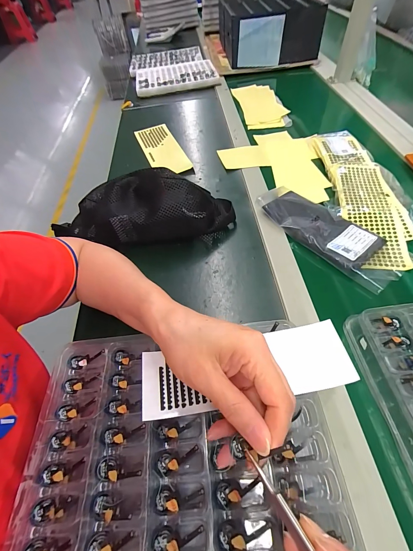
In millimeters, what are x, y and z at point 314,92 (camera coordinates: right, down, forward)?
(348, -588, 847)

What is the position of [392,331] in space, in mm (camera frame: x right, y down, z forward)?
(224, 68, 318)

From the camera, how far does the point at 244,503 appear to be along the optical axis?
0.203m

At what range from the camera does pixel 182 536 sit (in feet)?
0.640

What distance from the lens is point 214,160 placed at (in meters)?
0.602

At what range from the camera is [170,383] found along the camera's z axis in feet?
0.812

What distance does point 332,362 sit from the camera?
240 millimetres

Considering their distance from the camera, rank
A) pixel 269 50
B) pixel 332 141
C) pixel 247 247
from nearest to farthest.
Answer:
pixel 247 247 < pixel 332 141 < pixel 269 50

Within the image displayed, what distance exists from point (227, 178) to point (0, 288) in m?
0.454

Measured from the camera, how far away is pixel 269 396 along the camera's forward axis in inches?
6.81

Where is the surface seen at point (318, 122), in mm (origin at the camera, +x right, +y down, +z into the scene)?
(365, -497, 857)

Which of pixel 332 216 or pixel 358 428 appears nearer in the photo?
pixel 358 428

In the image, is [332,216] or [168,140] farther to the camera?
[168,140]

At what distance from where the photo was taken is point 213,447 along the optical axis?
0.226 metres

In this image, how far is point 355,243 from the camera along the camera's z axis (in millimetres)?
420

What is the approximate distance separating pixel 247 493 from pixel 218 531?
32 mm

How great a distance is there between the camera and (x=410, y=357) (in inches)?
11.76

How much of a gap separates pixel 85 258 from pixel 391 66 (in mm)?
1331

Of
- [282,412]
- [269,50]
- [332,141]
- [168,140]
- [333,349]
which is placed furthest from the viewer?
[269,50]

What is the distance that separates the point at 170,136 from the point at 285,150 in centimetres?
29.3

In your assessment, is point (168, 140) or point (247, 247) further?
point (168, 140)

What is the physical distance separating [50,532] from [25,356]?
0.503ft

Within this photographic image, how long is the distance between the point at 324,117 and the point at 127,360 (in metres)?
0.939
